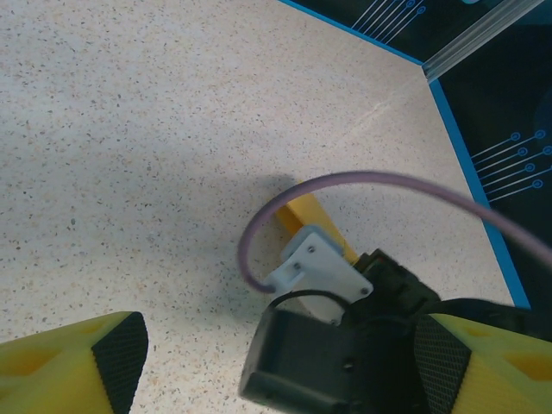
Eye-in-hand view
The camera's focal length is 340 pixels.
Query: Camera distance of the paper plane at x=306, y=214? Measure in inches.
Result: 14.4in
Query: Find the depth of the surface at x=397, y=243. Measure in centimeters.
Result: 49.8cm
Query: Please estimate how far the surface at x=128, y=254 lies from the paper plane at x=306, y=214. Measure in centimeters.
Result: 18.2cm
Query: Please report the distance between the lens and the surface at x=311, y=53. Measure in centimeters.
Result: 56.7cm
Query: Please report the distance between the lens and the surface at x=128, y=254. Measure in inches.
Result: 11.5in
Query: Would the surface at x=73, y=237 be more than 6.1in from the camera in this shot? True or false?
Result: true
